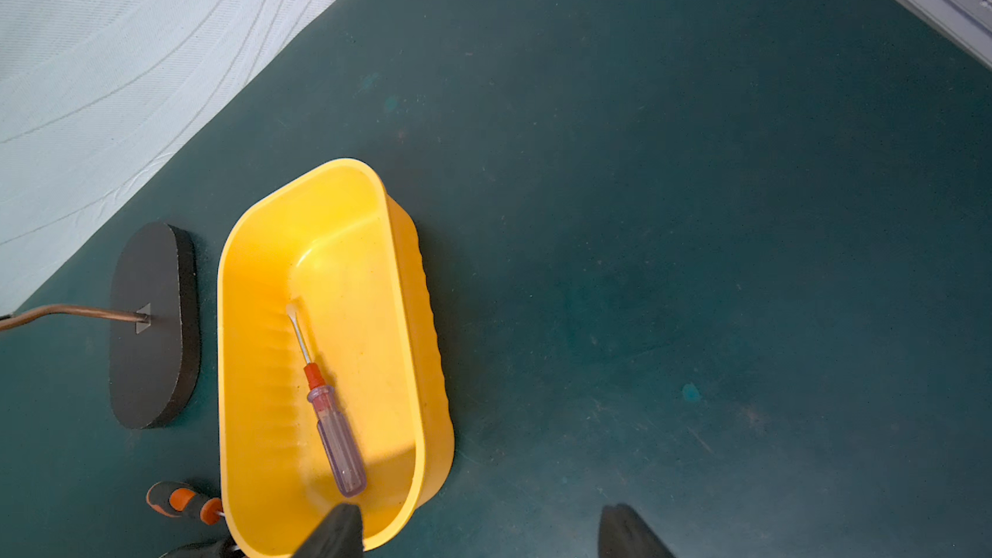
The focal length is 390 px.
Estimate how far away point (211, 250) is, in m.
0.438
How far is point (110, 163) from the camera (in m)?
0.486
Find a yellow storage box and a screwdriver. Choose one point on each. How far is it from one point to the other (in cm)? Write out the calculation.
Yellow storage box: at (322, 246), depth ~ 37.0 cm
Screwdriver: at (333, 428), depth ~ 31.2 cm
Offset in the image plane ~ 14.6 cm
Depth offset = 37.0 - 31.2 = 5.8 cm
Straight-line distance = sqrt(offset in the image plane**2 + depth offset**2) = sqrt(14.6**2 + 5.8**2) = 15.7 cm
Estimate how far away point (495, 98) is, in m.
0.336
